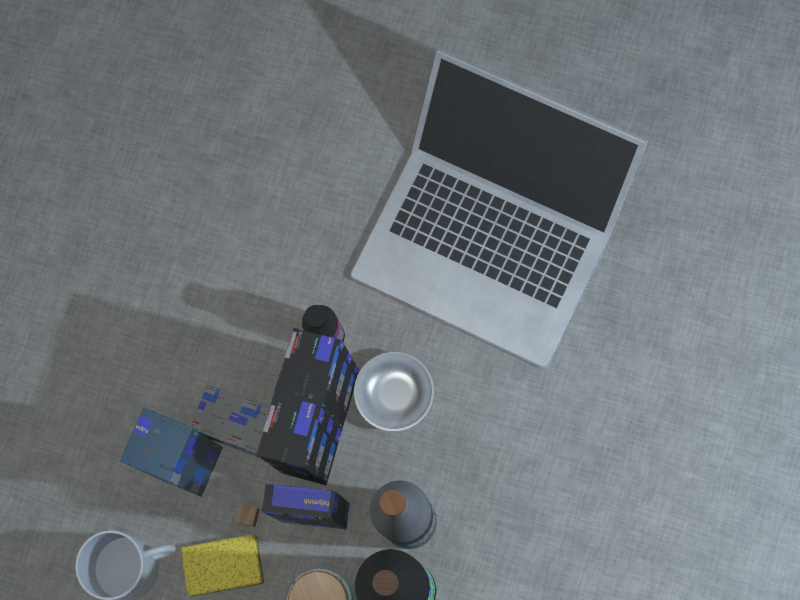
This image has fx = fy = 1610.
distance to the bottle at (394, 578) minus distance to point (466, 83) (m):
-0.30
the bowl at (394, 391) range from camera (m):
2.26
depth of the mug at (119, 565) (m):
2.24
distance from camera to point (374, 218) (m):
2.32
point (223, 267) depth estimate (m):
2.32
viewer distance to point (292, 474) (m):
2.21
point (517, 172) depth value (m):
2.27
